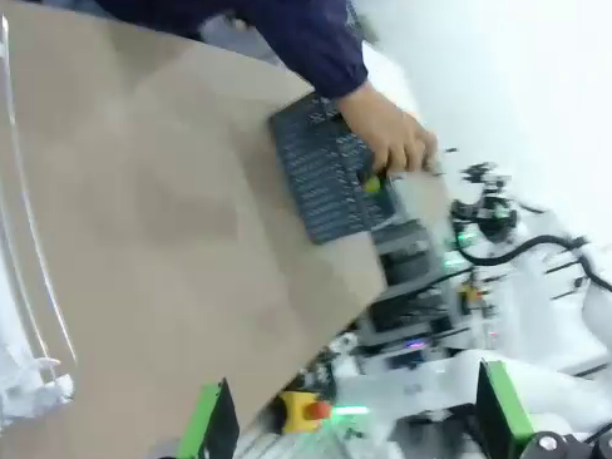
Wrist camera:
Estimate depth: the point at <408, 299>. Reply in plain English.
Roughly 2.857 m from the viewpoint.
Give me the range from the camera to the point at <164, 285>. Reply in plain English.
0.532 m from the camera.
Range to the point at <375, 309>? Reply in plain English.
2.960 m, roughly.
Identify whichever of the point at <350, 277> and the point at <139, 110> lies farther from the camera. Reply in plain English.
The point at <350, 277>, I'd say.
Looking at this photo, what's the depth of the point at <95, 172>? Reply in plain English.
It's roughly 0.489 m from the lens.
If I'm looking through this camera, how far away is the point at <534, 319>? Reply in plain English.
Its depth is about 2.604 m.
